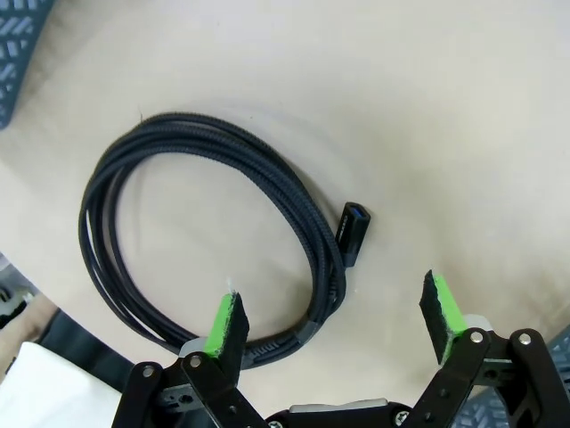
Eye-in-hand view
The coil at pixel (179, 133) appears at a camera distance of 0.15 metres.
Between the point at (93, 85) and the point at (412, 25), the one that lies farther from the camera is the point at (93, 85).
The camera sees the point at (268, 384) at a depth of 0.24 metres.
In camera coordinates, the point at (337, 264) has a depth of 0.16 metres.
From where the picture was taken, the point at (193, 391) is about 0.09 metres away.
